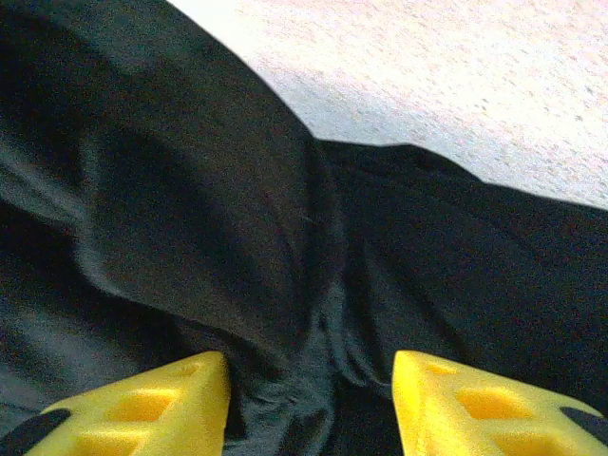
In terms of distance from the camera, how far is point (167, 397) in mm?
70

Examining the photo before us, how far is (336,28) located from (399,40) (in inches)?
3.28

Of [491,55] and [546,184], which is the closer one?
[546,184]

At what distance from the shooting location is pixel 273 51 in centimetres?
44.4

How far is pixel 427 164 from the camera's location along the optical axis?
0.874 feet

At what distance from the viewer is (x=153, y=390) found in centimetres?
7.1

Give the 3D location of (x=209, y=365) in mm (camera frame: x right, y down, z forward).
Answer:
(-21, 29, 82)

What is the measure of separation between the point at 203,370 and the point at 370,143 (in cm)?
28.6

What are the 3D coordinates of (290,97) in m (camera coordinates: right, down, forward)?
(-0.016, -0.142, 0.393)

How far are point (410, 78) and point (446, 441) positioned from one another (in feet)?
1.180

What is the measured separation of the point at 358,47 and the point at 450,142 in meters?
0.170

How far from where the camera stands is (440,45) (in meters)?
0.373

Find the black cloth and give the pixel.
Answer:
(286,238)

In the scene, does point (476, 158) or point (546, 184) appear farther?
point (476, 158)

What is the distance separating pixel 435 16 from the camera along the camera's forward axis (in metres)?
0.396

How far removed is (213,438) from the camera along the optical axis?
8.2 centimetres

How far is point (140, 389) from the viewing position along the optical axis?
7.2cm

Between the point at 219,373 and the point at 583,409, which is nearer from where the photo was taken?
the point at 583,409
